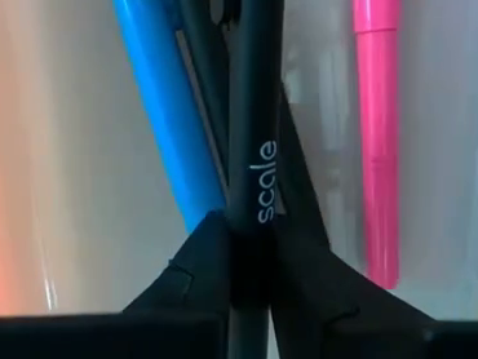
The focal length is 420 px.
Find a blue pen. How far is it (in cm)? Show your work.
Location: (142, 9)
Edges: (137, 81), (185, 67)
Size in the image = sqrt((185 - 137)**2 + (81 - 67)**2) = 50 px
Physical size ~ 1.3 cm
Depth = focal length * physical size / size in the image = 420 * 1.3 / 50 = 10.9 cm
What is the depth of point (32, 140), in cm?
13.1
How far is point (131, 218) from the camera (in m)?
0.134
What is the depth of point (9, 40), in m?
0.125
